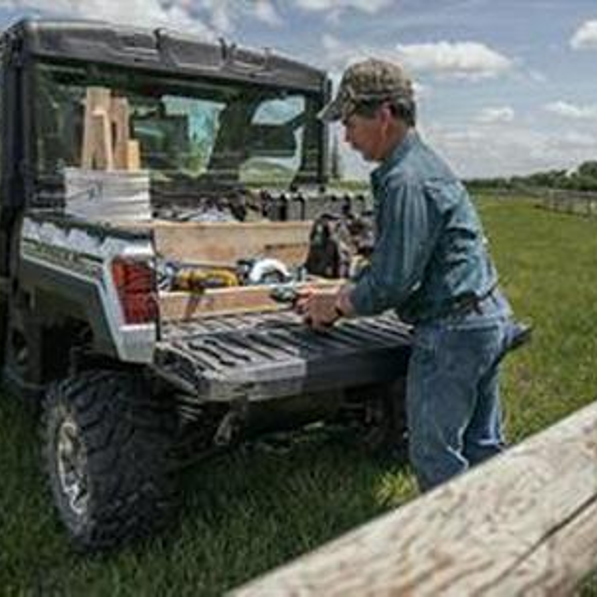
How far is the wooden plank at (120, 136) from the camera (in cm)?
491.8
